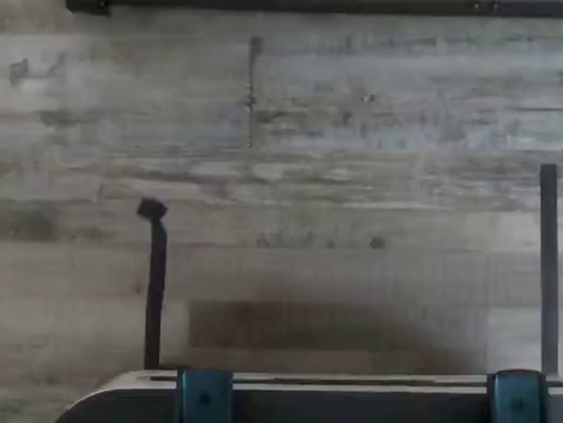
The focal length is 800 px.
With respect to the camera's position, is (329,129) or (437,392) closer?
(437,392)

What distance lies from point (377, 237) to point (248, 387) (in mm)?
354

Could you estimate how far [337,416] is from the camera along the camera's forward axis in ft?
2.094

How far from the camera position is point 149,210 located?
96.5cm

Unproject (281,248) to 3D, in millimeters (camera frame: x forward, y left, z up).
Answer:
(956, 0, -44)

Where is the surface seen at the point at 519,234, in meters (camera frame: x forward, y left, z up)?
(0.946, -0.278, -0.028)

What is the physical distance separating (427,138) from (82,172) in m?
0.413

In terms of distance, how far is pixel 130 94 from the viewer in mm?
973

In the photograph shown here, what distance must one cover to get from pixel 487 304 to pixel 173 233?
38.0 cm

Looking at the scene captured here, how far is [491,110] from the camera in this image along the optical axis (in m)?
0.955

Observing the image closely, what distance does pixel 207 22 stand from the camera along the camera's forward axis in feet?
3.196

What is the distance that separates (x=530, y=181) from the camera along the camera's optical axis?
94.9cm

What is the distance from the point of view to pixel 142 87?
973 mm

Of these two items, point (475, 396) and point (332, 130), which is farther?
point (332, 130)

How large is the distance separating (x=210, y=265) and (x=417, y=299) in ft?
0.816

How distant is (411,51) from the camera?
962 mm

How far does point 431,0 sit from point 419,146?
163mm

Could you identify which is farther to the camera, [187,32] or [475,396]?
[187,32]

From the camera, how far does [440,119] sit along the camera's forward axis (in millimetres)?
956

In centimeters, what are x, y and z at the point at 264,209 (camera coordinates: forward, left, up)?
(95.8, 2.1, 0.2)

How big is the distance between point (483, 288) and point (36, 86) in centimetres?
58.4
